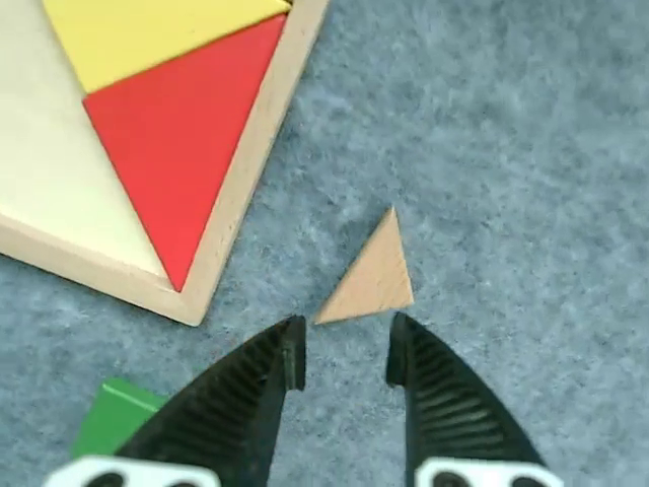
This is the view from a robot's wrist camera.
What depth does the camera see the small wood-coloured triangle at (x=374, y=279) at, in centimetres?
15.3 centimetres
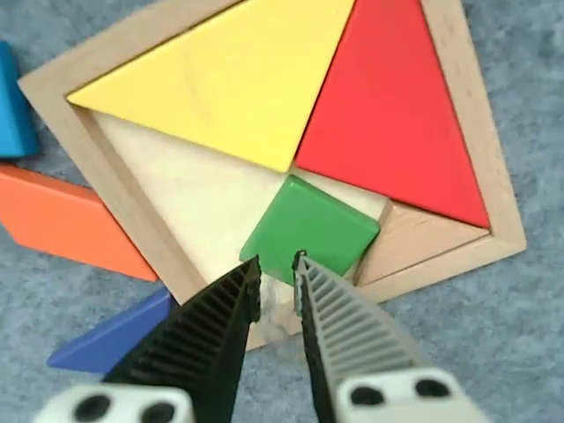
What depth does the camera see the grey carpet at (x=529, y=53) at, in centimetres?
11.9 centimetres
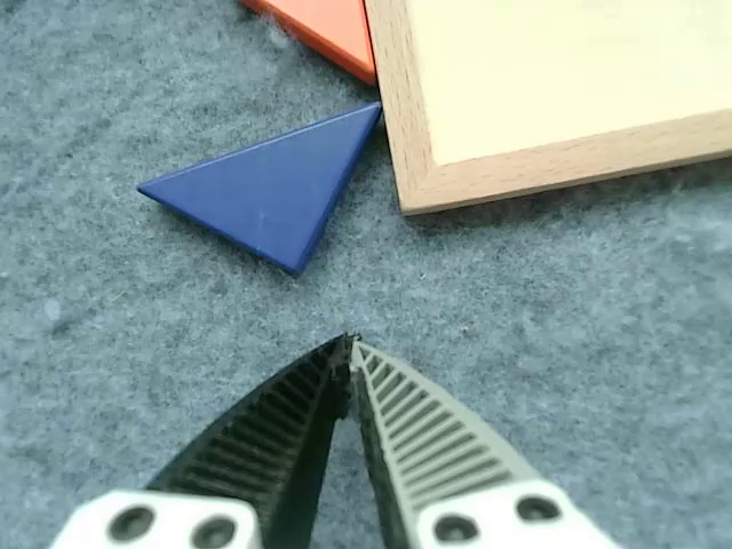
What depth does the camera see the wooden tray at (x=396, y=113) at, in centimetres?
12.7 centimetres
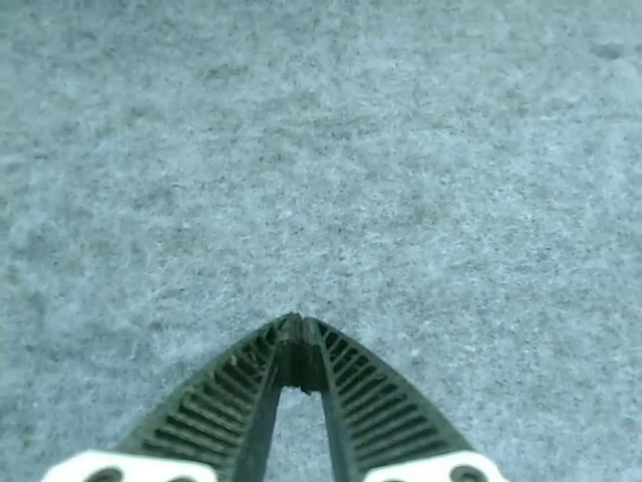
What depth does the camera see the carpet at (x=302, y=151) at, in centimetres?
18.2 centimetres
